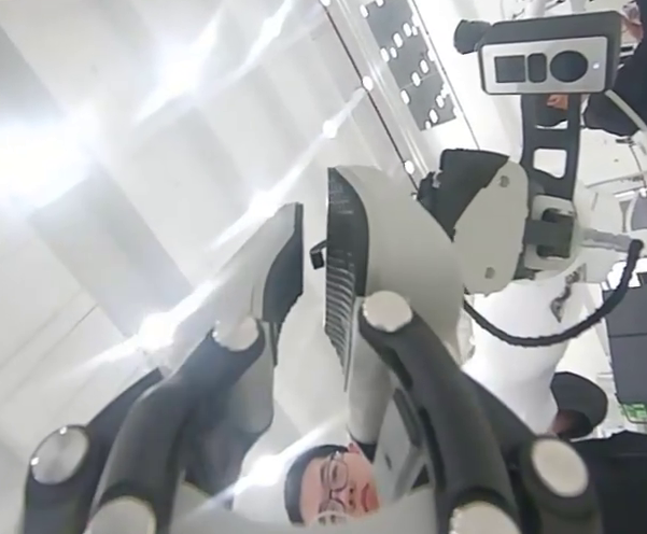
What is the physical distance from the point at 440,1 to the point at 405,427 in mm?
7433

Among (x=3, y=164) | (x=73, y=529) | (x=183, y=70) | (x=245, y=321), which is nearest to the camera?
(x=73, y=529)

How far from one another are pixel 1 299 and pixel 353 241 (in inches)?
194.80

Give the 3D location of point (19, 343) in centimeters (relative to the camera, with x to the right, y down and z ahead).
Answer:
(-266.6, 63.8, 423.0)

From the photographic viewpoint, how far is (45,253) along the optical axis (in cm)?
438.9

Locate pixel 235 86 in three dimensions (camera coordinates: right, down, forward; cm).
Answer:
(-110.7, -226.7, 566.8)

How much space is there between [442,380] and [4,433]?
5.062 meters

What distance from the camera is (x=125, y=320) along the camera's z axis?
4816 millimetres

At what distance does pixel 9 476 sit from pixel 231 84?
449.6 centimetres

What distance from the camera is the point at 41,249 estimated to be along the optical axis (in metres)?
4.367

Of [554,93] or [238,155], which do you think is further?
[238,155]

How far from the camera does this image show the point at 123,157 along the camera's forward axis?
4718 mm

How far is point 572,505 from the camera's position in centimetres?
7.2

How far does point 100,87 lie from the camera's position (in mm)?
4620

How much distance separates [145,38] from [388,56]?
3702 mm

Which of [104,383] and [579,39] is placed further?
[104,383]

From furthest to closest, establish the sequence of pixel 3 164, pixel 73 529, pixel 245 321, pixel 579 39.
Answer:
pixel 3 164 > pixel 579 39 > pixel 245 321 > pixel 73 529

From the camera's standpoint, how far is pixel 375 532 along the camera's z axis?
6.6 cm

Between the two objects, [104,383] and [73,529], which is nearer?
[73,529]

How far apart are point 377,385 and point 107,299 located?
5096 millimetres

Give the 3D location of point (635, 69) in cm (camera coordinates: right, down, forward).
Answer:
(116.5, -74.9, 174.3)

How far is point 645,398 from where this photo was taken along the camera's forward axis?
433.4 centimetres

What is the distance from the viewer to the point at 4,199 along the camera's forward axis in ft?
13.801
